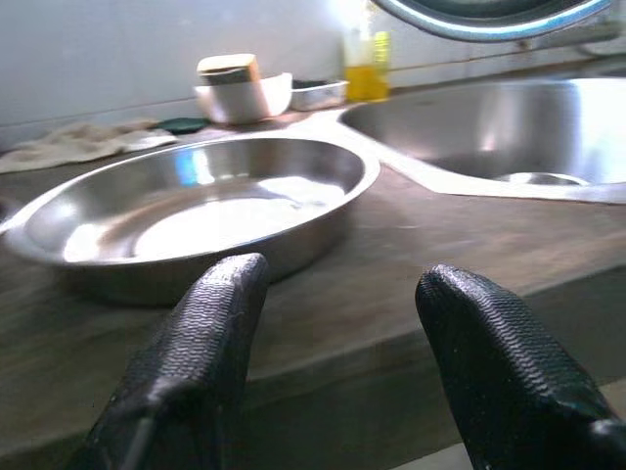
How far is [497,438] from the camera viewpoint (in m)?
0.066

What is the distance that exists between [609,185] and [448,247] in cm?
12.0

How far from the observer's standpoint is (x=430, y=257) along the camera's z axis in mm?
181

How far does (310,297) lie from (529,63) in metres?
0.823

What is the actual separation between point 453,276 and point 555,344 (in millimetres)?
28

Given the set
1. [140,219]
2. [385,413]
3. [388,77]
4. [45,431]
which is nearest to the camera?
[45,431]

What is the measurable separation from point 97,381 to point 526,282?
16.2cm

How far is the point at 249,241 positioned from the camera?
0.158 m

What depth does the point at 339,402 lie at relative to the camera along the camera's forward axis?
0.489 feet

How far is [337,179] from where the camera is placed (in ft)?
0.842

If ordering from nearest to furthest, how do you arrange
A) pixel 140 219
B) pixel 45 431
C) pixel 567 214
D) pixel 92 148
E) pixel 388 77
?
pixel 45 431 → pixel 567 214 → pixel 140 219 → pixel 92 148 → pixel 388 77

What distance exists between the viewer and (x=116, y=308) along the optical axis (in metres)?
0.174

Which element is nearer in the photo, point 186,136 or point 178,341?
point 178,341

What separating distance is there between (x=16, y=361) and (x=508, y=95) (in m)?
0.751

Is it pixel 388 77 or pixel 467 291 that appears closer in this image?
pixel 467 291

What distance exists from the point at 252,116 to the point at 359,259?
42.5 cm

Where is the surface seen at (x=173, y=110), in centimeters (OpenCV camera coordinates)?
(-23.0, -19.7, 62.9)

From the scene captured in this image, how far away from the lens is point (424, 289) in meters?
0.103

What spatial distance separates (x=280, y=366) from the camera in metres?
0.135

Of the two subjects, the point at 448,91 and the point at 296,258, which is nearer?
the point at 296,258

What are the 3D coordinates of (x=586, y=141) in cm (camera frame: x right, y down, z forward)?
(42.6, -14.8, 63.3)

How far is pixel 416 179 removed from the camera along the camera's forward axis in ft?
0.905

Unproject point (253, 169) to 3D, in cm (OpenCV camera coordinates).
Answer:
(-4.8, -4.8, 29.4)
